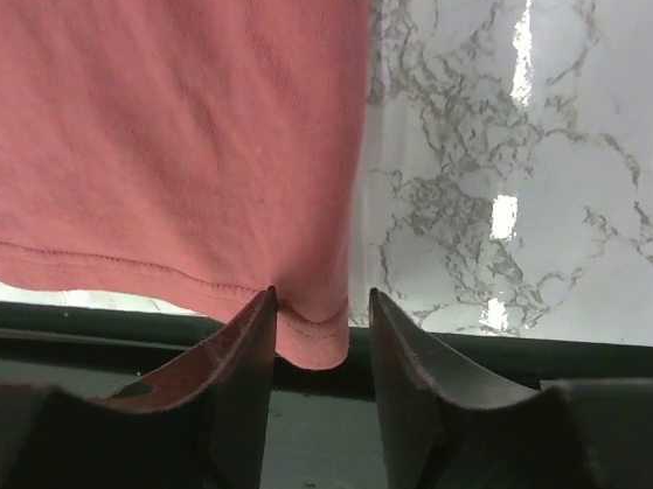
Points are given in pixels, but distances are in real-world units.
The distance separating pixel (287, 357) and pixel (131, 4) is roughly 117 mm.
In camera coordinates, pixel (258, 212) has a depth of 141 mm.
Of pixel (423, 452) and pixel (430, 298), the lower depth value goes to pixel (423, 452).
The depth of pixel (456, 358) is 89 mm.
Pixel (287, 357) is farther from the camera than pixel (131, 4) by 39 mm.
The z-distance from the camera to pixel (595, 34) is 105 mm.
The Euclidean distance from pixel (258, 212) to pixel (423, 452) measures 91 mm.
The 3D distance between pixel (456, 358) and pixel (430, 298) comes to 66 mm.
